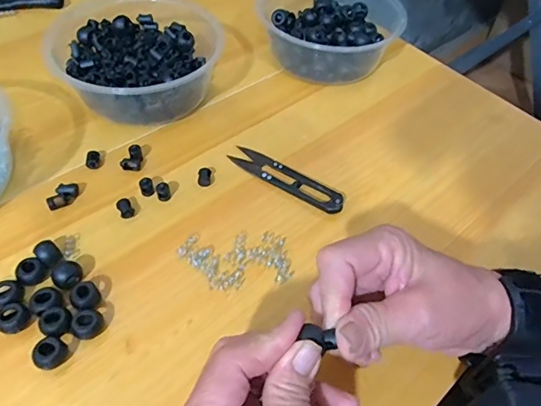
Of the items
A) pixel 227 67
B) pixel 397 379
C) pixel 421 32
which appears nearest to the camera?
pixel 397 379

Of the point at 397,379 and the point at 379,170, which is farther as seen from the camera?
the point at 379,170

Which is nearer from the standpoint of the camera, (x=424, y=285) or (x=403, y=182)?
(x=424, y=285)

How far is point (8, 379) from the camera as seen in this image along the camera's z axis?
264mm

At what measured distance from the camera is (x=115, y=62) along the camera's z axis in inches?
15.56

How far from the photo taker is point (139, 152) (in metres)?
0.360

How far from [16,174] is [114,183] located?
0.246 ft

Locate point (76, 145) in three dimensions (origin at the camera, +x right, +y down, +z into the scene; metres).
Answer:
(-0.156, -0.047, 0.375)

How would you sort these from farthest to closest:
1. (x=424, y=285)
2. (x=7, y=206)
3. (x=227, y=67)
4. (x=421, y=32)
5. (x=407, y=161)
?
(x=421, y=32), (x=227, y=67), (x=407, y=161), (x=7, y=206), (x=424, y=285)

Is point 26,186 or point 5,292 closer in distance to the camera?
point 5,292

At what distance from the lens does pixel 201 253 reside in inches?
12.31

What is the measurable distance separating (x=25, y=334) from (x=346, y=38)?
1.151ft

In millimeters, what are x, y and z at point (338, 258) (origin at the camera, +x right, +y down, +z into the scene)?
(33, 27, 220)

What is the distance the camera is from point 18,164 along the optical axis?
361mm

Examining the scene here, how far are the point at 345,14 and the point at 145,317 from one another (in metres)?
0.338

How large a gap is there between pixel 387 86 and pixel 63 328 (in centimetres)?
34.1

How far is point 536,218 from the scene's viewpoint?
34.6cm

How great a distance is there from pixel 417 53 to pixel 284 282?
0.305 metres

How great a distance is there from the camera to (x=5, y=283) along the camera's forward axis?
28.9 centimetres

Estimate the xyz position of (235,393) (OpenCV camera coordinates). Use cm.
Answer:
(-1.4, 7.8, 19.1)

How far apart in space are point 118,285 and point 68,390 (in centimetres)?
6.5

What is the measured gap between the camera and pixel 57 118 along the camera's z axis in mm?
391

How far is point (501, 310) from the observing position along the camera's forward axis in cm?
22.1
